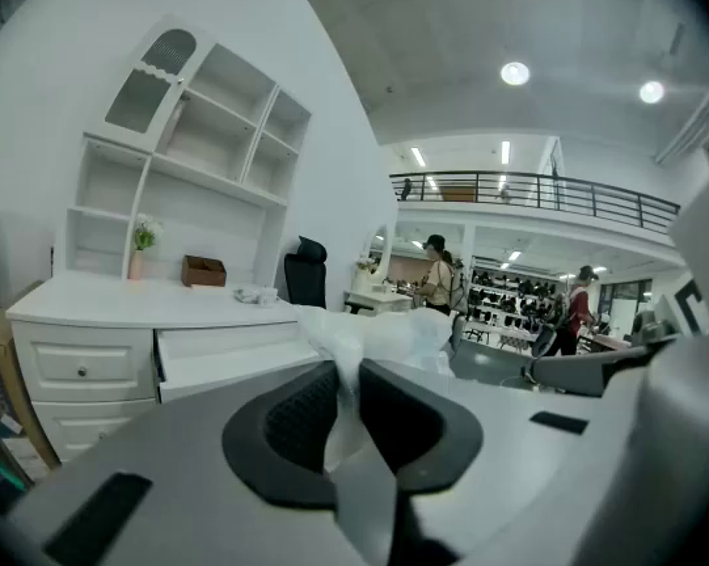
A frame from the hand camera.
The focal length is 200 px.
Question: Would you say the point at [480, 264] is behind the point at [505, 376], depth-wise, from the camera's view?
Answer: yes

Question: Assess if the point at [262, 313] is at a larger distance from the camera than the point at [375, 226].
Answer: no

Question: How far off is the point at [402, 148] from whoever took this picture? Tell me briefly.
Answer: Maybe 4.49 m.

